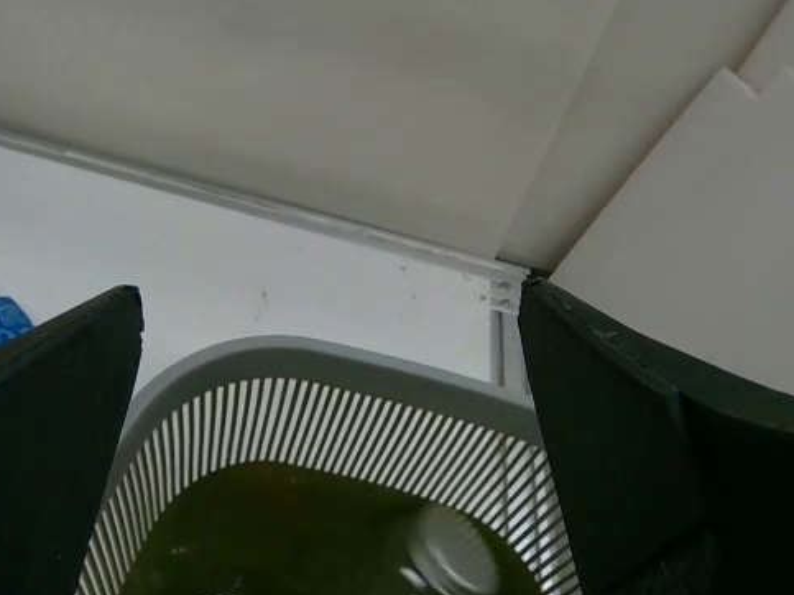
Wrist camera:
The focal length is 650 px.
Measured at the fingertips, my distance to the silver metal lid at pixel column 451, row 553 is 304 mm.
